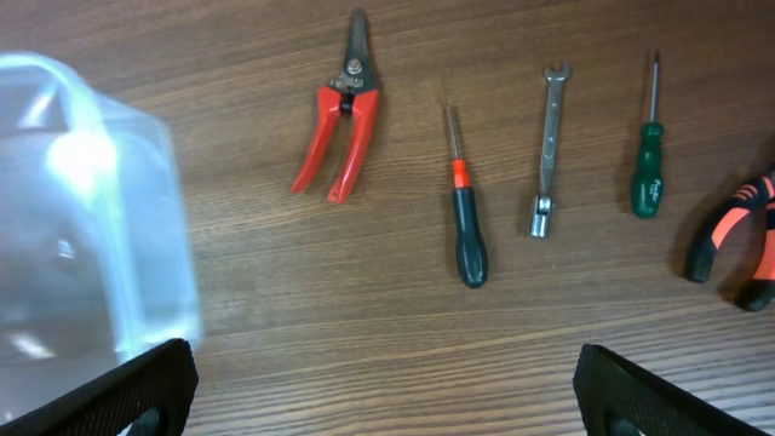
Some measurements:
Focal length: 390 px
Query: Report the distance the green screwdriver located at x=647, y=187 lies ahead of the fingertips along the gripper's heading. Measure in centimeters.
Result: 20.1cm
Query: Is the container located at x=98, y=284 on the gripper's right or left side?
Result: left
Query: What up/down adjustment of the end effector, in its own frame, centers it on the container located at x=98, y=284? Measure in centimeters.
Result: 12.3cm down
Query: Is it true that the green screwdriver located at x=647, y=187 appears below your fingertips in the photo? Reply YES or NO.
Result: NO
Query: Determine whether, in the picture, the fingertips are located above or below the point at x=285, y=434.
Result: above
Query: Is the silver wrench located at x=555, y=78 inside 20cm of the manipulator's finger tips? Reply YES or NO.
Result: NO
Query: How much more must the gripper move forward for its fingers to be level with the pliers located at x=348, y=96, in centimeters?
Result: 27.1cm
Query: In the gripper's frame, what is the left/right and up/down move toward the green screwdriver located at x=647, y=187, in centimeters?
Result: 19.4cm right, 2.9cm down
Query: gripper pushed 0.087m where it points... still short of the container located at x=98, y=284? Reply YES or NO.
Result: YES
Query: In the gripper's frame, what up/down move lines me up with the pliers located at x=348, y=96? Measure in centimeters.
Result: 2.6cm up
